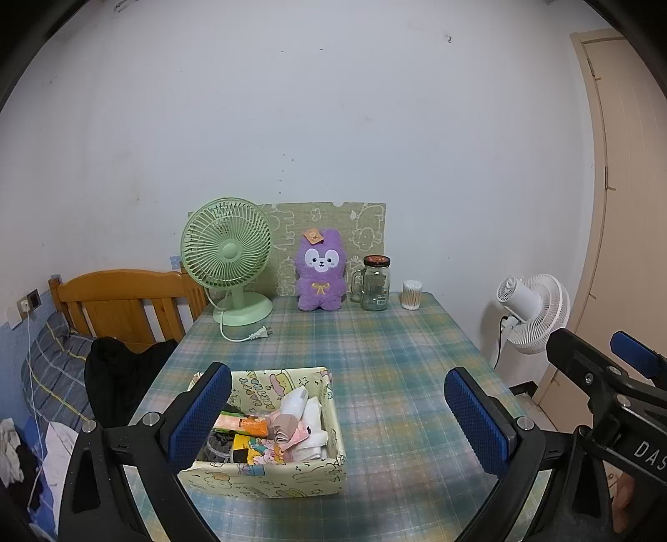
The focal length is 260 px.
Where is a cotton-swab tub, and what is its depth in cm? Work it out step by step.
Position in the image: (412, 289)
Endpoints: (409, 310), (412, 280)
Apparent size = sqrt((412 - 409)**2 + (310 - 280)**2) = 30 px
Actual size ~ 8.5 cm
Depth = focal length * actual size / apparent size = 260 * 8.5 / 30 = 73.7 cm
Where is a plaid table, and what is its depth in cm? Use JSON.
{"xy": [375, 359], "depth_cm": 51.3}
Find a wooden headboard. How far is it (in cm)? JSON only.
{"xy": [121, 300], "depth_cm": 71.5}
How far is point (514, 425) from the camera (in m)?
0.062
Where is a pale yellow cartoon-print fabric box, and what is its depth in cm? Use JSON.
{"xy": [271, 475], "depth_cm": 20.3}
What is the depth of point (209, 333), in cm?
58.8
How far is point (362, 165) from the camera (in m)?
0.656
